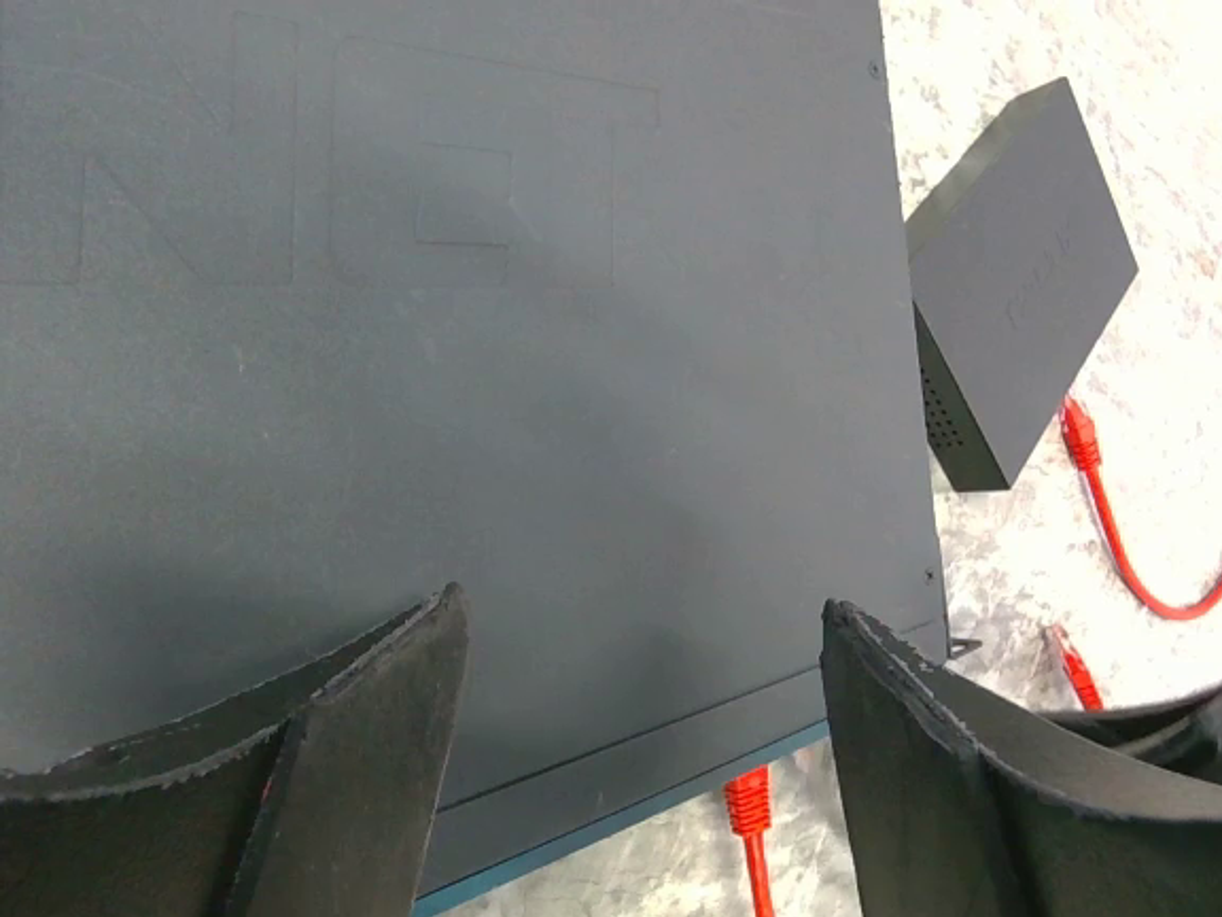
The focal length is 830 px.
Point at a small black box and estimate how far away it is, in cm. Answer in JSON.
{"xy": [1019, 277], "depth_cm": 32.9}
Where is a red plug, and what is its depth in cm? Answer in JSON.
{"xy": [743, 803], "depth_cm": 24.2}
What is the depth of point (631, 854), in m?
0.243
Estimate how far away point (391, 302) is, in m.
0.161
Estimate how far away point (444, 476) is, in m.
0.167
